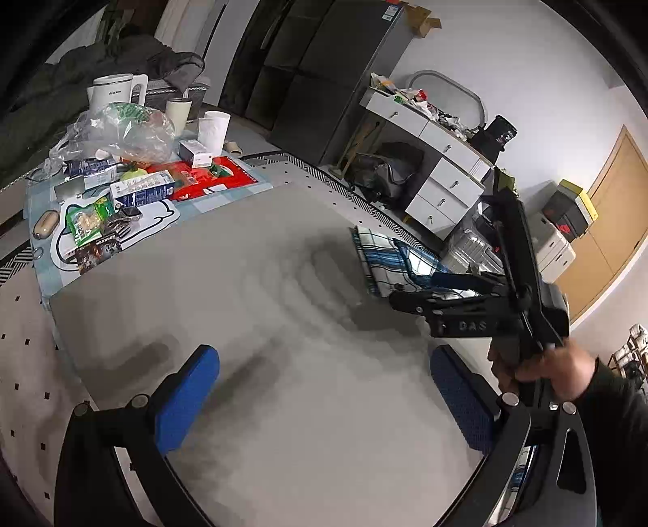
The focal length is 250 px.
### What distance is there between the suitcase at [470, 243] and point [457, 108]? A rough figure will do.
approximately 99 cm

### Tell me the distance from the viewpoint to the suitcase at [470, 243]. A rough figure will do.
approximately 115 cm

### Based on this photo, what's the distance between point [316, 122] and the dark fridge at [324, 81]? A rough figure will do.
approximately 30 cm

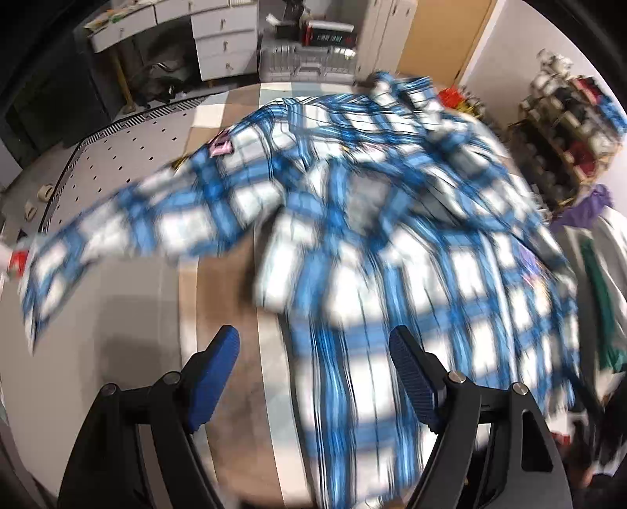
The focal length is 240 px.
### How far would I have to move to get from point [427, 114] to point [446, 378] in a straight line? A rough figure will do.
approximately 28 cm

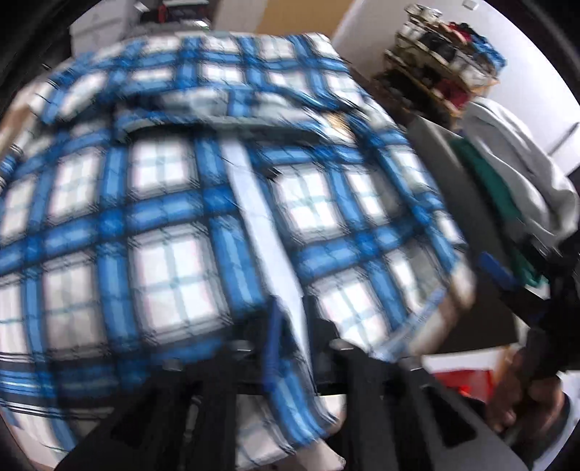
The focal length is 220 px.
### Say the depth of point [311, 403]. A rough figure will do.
approximately 11 cm

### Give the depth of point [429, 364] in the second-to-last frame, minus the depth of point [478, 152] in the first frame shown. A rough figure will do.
-102 cm

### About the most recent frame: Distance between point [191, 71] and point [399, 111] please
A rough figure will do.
approximately 136 cm

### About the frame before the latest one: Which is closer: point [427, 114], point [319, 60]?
point [427, 114]

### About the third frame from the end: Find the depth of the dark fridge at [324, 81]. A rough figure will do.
approximately 121 cm

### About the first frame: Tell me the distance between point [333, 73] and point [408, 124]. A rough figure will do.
approximately 57 cm

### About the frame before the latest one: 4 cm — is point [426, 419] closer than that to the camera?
nope

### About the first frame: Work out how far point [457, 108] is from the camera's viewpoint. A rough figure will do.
approximately 123 cm

